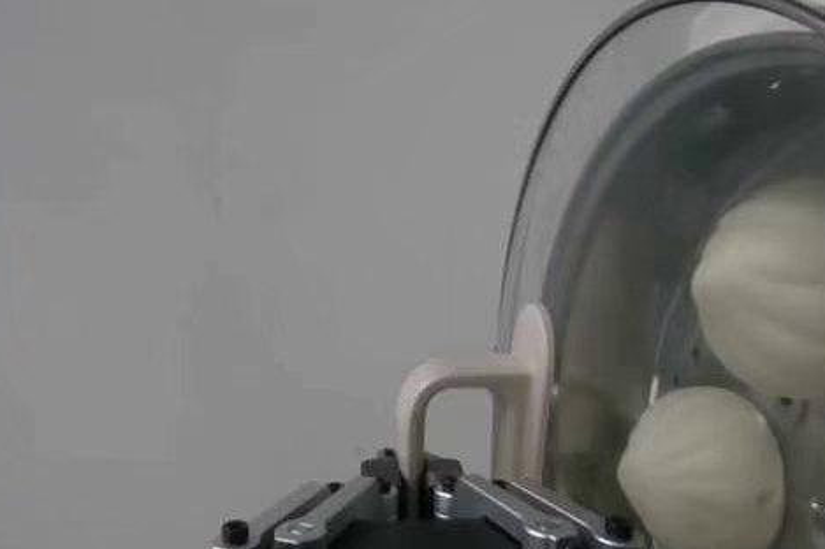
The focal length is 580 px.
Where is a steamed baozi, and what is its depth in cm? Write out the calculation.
Pixel: (699, 463)
Edge pixels: (641, 516), (772, 438)
Size in the image = sqrt((772 - 641)**2 + (516 - 438)**2) = 152 px
Real size ~ 6.3 cm
Depth = focal length * real size / size in the image = 580 * 6.3 / 152 = 24.0 cm
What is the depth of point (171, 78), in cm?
51.9
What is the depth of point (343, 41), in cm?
52.1
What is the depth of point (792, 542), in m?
0.227
